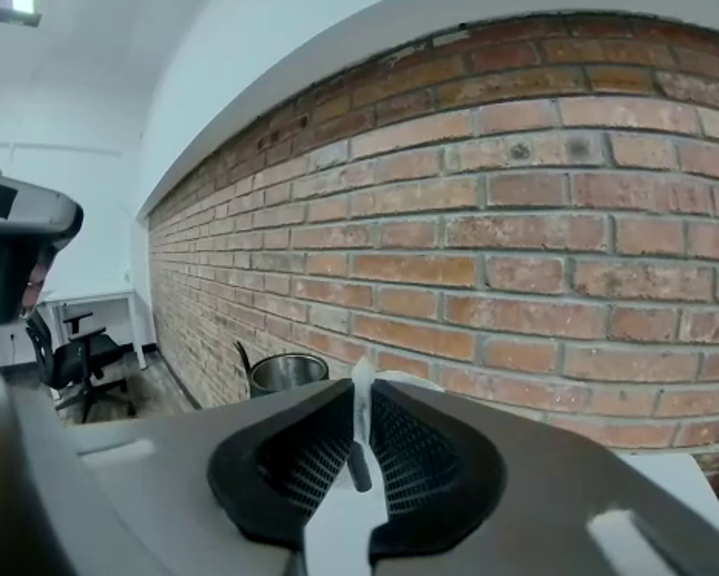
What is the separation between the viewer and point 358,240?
42.3cm

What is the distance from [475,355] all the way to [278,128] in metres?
0.69

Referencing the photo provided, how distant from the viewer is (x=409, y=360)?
1.285 feet

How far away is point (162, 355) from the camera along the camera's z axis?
1.86 metres

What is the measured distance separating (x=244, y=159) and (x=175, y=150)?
412 millimetres

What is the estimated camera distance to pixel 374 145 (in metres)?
0.38

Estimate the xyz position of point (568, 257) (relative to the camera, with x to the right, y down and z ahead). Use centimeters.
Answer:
(27.1, -3.6, 23.8)

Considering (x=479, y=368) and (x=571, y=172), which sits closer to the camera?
(x=571, y=172)

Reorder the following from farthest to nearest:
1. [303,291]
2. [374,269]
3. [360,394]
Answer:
1. [303,291]
2. [374,269]
3. [360,394]

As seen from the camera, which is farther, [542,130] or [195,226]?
[195,226]

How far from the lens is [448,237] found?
33.0 cm

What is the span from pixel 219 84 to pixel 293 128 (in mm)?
284

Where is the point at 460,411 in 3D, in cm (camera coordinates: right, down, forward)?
(3.8, 4.7, 7.9)

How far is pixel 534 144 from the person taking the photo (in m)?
0.24

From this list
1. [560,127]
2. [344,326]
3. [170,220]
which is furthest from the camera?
[170,220]

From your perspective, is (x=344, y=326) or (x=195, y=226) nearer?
(x=344, y=326)

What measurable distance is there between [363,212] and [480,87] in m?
0.29

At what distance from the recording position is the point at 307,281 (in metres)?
0.52

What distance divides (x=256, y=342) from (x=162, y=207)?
1.50 meters

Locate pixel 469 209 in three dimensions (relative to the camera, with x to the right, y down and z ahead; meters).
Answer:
(0.160, -0.113, 0.307)

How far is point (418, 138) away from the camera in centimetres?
33.2

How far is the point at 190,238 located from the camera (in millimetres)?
970

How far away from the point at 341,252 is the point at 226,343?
0.66 metres
